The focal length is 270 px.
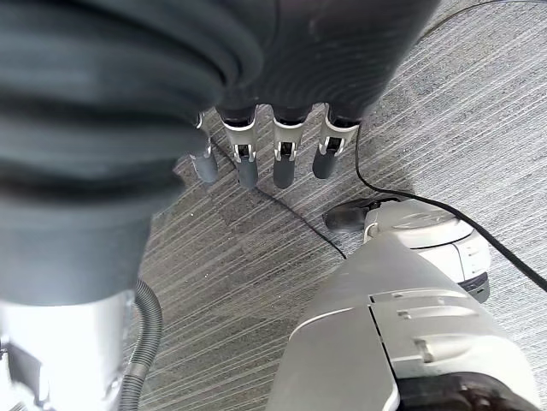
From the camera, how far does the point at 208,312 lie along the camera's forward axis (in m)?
0.802

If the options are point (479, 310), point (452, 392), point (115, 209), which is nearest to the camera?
point (115, 209)

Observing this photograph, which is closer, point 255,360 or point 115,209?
point 115,209

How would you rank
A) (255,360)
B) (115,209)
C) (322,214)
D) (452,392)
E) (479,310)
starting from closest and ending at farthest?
(115,209), (452,392), (479,310), (322,214), (255,360)

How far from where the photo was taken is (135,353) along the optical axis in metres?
0.523

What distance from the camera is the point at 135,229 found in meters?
0.061

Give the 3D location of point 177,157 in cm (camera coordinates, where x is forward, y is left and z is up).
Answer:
(6.4, 1.9, 1.5)

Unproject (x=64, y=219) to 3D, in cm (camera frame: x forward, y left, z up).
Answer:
(4.7, 3.4, 0.0)

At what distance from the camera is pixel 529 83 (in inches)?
18.64

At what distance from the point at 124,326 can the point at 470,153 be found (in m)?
0.656

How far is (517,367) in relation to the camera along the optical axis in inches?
5.02

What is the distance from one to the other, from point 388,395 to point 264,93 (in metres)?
0.127

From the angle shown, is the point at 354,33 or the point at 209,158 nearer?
the point at 354,33

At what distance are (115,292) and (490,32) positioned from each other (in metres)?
0.710

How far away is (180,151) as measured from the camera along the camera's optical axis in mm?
63

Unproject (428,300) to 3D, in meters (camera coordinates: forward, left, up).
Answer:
(0.173, -0.108, -0.051)

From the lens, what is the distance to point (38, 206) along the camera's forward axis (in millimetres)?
45

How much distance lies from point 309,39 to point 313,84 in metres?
0.021

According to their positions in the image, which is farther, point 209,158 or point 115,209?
point 209,158

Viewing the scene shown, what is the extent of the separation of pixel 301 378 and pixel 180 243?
2.235 ft

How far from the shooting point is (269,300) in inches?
28.84

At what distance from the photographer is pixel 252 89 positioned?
7.7 centimetres

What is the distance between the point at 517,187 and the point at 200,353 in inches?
35.28
